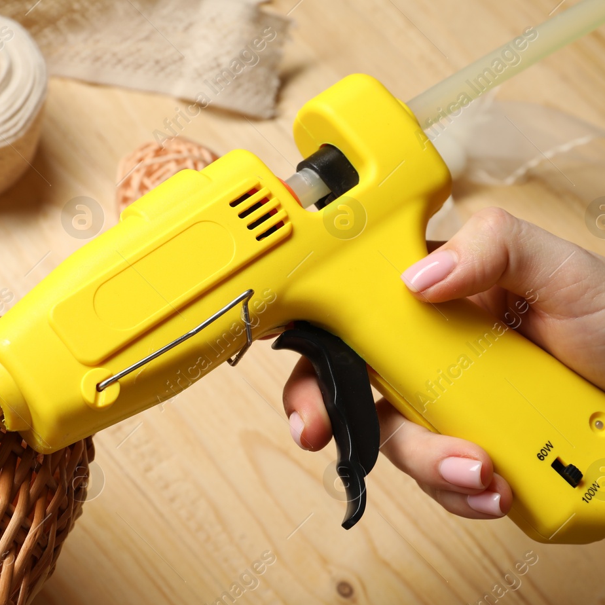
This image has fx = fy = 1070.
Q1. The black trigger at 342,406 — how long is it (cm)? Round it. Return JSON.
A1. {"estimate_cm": 6}

